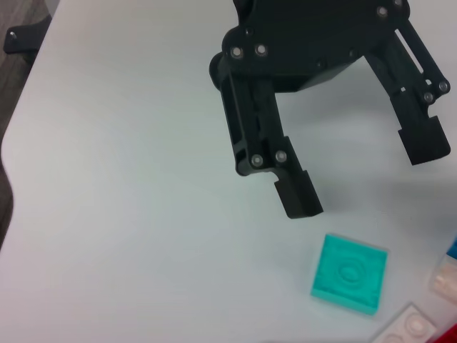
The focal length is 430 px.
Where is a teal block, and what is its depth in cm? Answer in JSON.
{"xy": [349, 274], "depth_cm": 21.6}
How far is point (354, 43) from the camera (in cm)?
17.5
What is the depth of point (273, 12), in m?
0.169
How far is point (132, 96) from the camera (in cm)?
29.7
